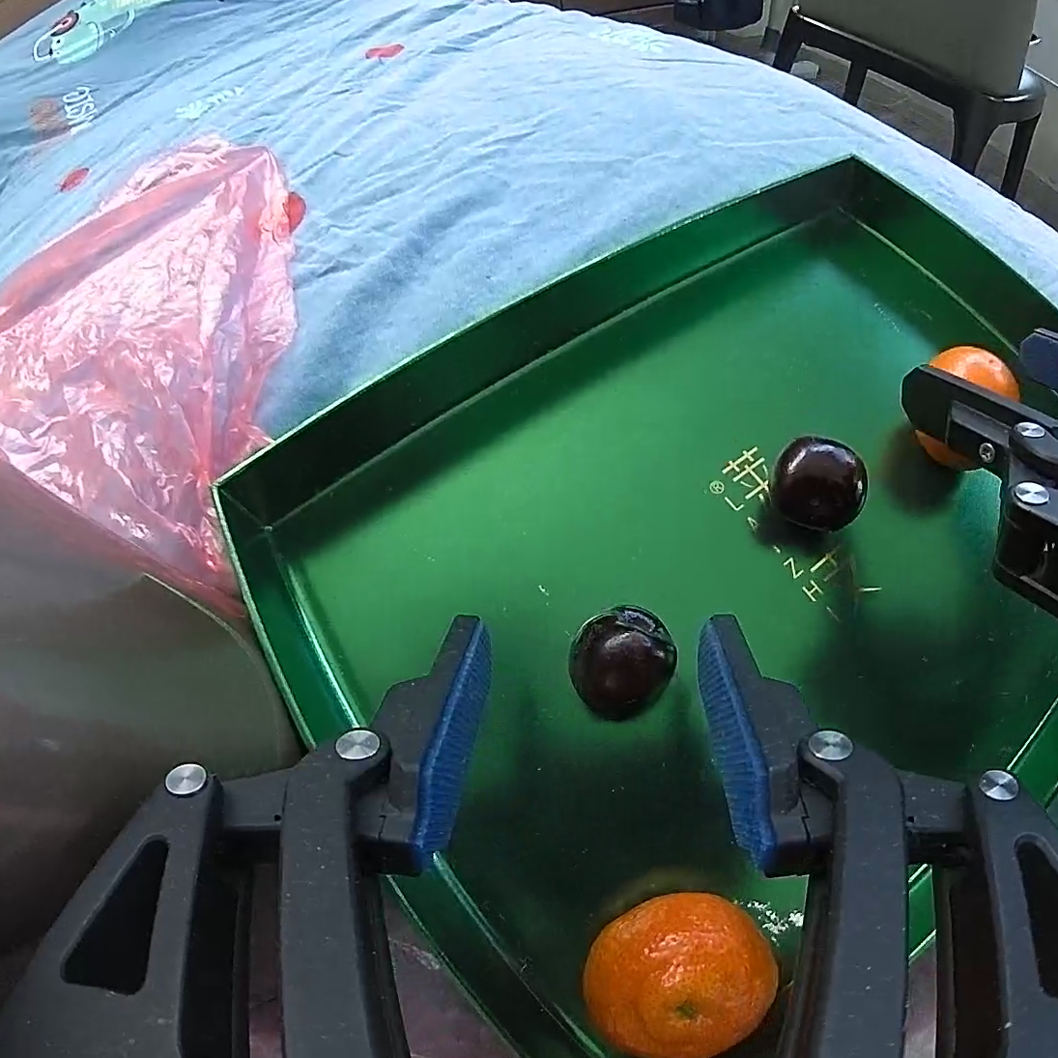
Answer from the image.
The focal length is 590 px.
<question>Let me check the distance from the red plastic bag at (103, 369) to the green tray at (490, 369). Give it in cm. Tell me briefly.</question>
<answer>Looks like 20.1 centimeters.</answer>
<question>Could you figure out which of the red plastic bag at (103, 369) and the dark plum at (622, 673) is farther away? Answer in a sentence.</question>
<answer>The red plastic bag, it's more distant.</answer>
<question>width of the dark plum at (622, 673)? Give it in cm. Tell me briefly.</question>
<answer>Something like 2.7 centimeters.</answer>
